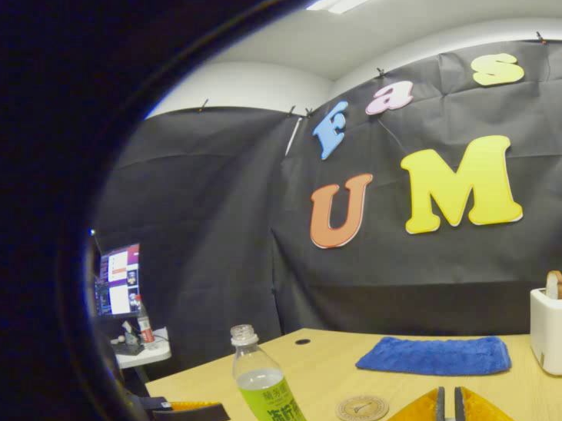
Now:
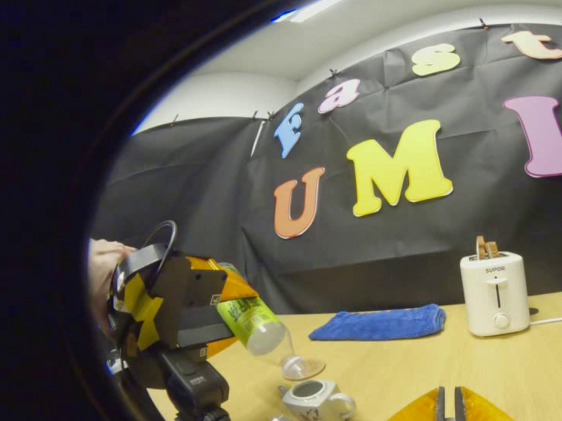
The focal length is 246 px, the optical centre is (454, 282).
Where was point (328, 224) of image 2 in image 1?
[375, 238]
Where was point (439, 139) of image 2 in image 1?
[508, 158]
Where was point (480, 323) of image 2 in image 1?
[559, 363]
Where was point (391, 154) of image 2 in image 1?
[454, 168]
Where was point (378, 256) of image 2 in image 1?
[433, 279]
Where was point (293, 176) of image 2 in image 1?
[335, 180]
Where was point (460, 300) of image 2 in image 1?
[522, 332]
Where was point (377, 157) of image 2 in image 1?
[437, 171]
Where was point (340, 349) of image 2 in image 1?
[397, 383]
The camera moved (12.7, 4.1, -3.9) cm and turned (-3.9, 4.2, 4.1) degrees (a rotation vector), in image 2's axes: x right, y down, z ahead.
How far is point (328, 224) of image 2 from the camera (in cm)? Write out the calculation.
In image 1: (375, 238)
Lens distortion: too large to triangulate
Depth by eye ≈ 79.6 cm
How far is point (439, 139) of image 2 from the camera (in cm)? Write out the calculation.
In image 1: (508, 158)
Lens distortion: too large to triangulate
Depth by eye ≈ 64.1 cm
